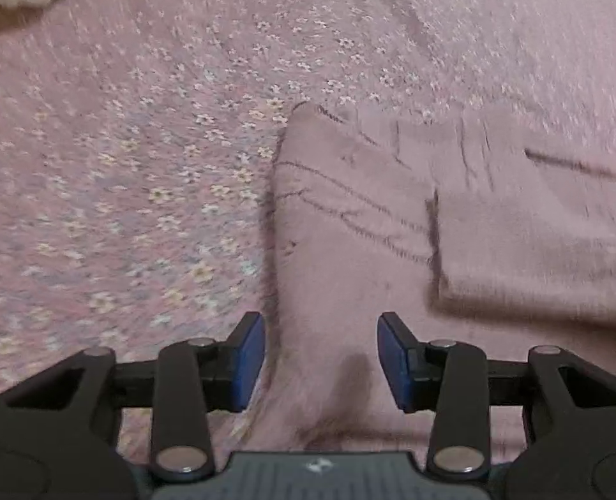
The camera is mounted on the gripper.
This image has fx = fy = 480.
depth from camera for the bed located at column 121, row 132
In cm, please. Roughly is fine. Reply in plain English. From the lens, the bed located at column 121, row 132 is about 26 centimeters away.
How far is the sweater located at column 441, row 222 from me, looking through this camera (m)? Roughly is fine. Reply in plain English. The sweater located at column 441, row 222 is at a depth of 0.23 meters.
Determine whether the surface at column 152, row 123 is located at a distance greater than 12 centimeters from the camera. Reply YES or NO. YES
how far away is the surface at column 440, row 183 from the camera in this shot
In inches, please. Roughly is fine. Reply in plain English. The surface at column 440, row 183 sits 11 inches from the camera.
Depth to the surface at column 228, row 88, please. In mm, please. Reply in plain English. The camera is separated from the surface at column 228, row 88 by 305 millimeters.
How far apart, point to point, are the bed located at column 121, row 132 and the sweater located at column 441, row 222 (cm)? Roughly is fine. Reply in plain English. The bed located at column 121, row 132 and the sweater located at column 441, row 222 sit about 19 centimeters from each other.
